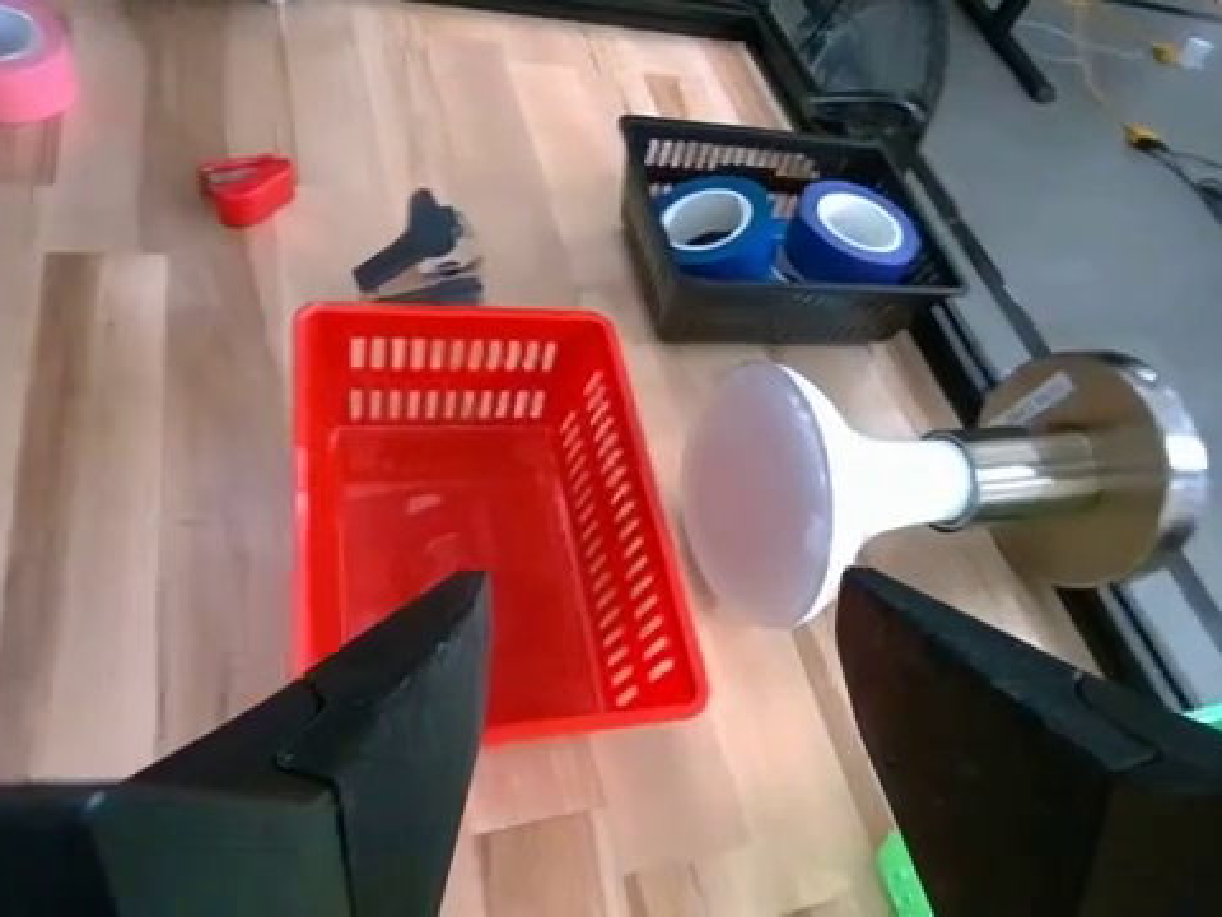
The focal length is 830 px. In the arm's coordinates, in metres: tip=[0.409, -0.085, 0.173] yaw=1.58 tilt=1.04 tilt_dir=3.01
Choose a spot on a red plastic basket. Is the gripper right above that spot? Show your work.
Red plastic basket: pixel (490, 500)
Spot straight below the gripper: (499, 879)
Offset right in the image ≈ -0.015 m
Offset up in the image ≈ 0.132 m
Image right, in the arm's axes = (cos(yaw), sin(yaw)) = (cos(1.58), sin(1.58)) = (-0.009, 1.000)
Image up, in the arm's axes = (-sin(yaw), cos(yaw)) = (-1.000, -0.009)
Move = offset right * image right + offset up * image up = -0.015 * (-0.009, 1.000) + 0.132 * (-1.000, -0.009) = (-0.132, -0.016) m
Target = tip + move = (0.409, -0.085) + (-0.132, -0.016) = (0.277, -0.101) m
Distance to move = sqrt((-0.132)^2 + (-0.016)^2) = 0.133 m
Lined up (within 0.02 m)? 0.133 >= 0.02, so no
